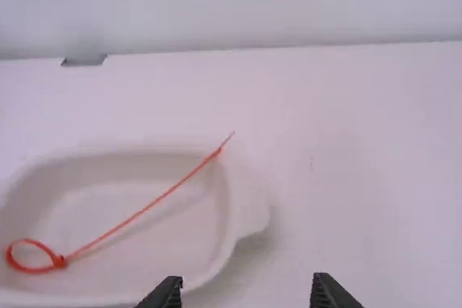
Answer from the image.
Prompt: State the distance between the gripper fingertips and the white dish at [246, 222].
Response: I estimate 6 inches.

